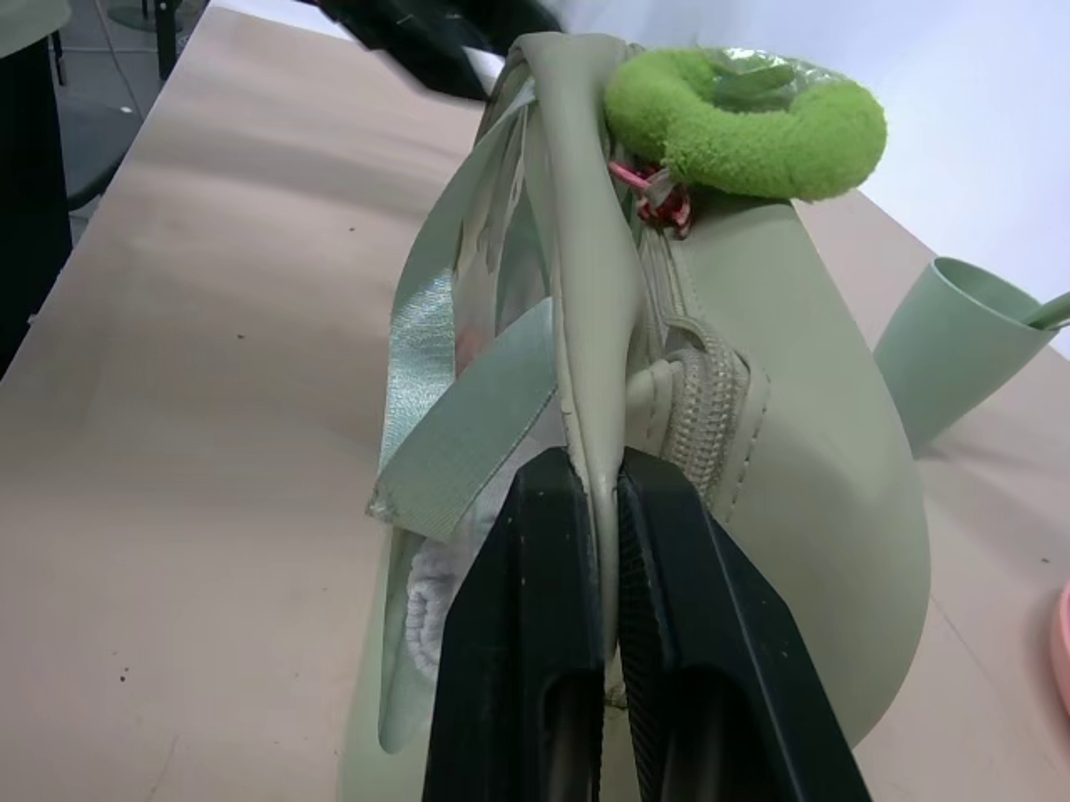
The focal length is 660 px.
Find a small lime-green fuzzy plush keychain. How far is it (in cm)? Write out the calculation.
Location: (738, 121)
Endpoints: (606, 102), (886, 142)
Size in pixels = √((886 − 606)² + (142 − 102)²) = 283 px
Physical size ≈ 6.2 cm
Depth = focal length × physical size / size in pixels = 660 × 6.2 / 283 = 14.5 cm
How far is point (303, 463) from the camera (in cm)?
24.9
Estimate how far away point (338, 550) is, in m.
0.23
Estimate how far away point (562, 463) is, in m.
0.09
